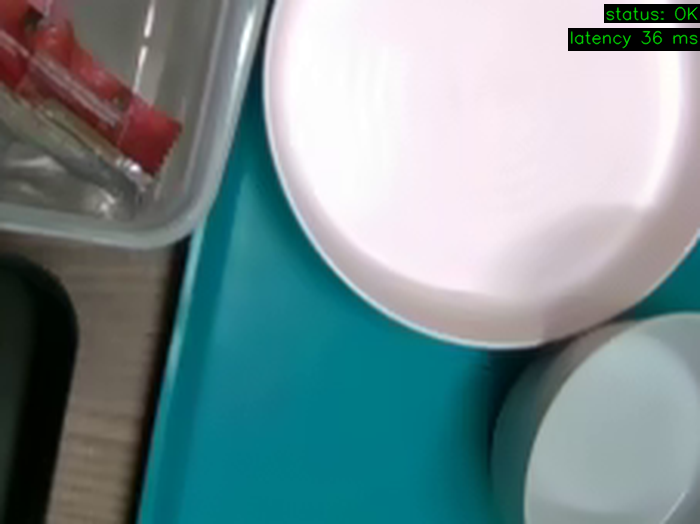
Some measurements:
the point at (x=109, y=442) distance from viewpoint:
348 mm
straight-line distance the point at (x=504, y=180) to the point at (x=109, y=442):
175 mm
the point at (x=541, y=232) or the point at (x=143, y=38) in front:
the point at (x=143, y=38)
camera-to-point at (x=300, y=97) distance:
355 mm
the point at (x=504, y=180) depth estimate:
390 mm
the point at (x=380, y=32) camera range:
365 mm
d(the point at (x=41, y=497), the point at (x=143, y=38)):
163 mm
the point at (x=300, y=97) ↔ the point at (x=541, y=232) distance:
109 mm
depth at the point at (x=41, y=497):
339 mm
